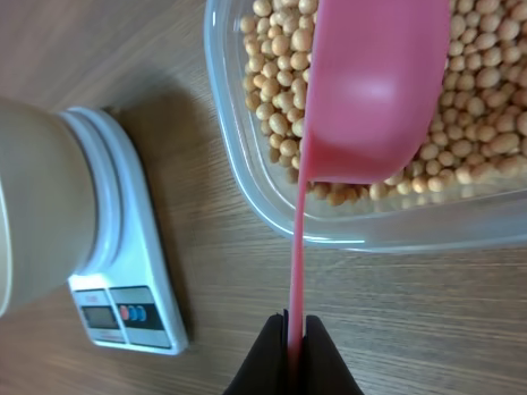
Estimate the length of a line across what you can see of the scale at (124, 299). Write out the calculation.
True size ≈ 21.1 cm
Edge pixels: (73, 107), (138, 350)
Size in pixels = sqrt((138 - 73)^2 + (350 - 107)^2) = 252 px
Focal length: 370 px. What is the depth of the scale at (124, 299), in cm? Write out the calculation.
Depth = focal length * true size / size in pixels = 370 * 21.1 / 252 = 31.0 cm
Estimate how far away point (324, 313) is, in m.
0.22
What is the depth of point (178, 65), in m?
0.26
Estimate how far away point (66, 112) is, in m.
0.29
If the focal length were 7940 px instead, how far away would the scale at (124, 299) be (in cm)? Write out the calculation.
Depth = focal length * true size / size in pixels = 7940 * 21.1 / 252 = 664.8 cm
